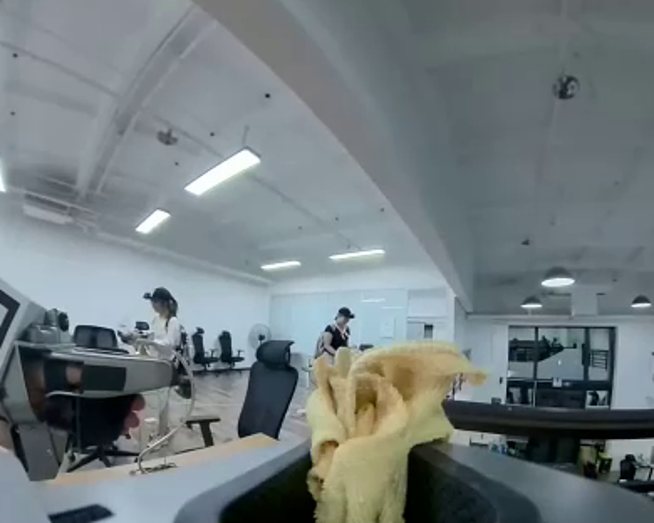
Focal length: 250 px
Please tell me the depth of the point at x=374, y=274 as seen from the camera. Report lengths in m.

5.65

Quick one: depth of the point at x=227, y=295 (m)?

6.08

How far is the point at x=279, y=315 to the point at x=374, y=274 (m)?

2.57

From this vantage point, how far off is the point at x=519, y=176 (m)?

2.82

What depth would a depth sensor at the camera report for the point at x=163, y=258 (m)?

5.10

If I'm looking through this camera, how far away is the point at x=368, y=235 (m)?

5.49

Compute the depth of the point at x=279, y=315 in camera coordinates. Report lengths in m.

6.22

